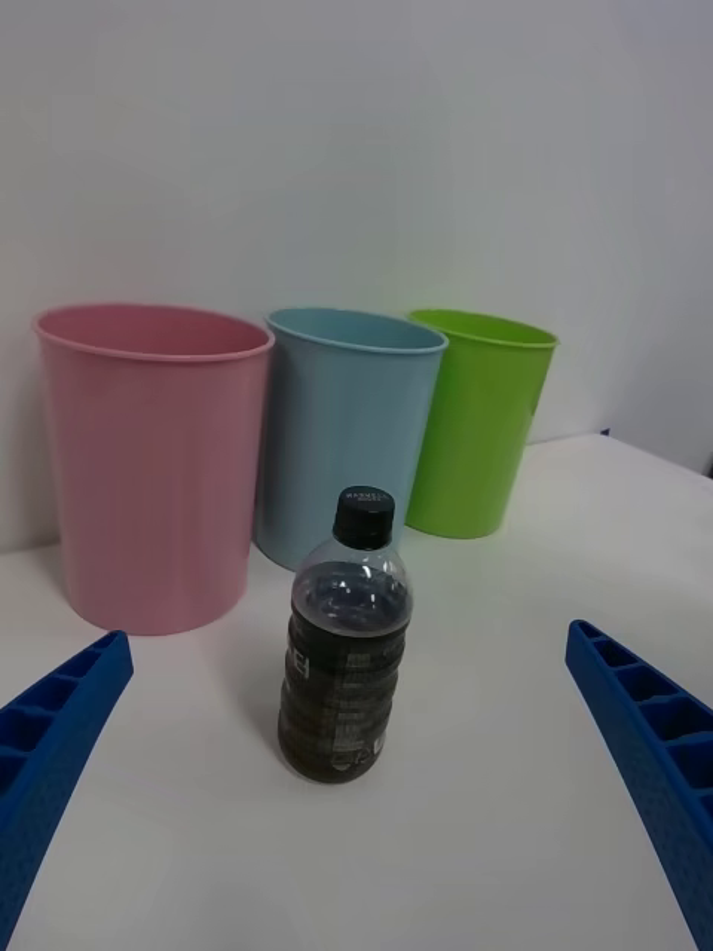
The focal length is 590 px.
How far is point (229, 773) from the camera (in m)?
0.349
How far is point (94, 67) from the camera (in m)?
0.421
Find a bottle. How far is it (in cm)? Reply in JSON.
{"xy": [352, 609], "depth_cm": 30.6}
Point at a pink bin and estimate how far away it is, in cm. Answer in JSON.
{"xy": [155, 443], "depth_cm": 37.6}
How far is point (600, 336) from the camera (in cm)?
90.3
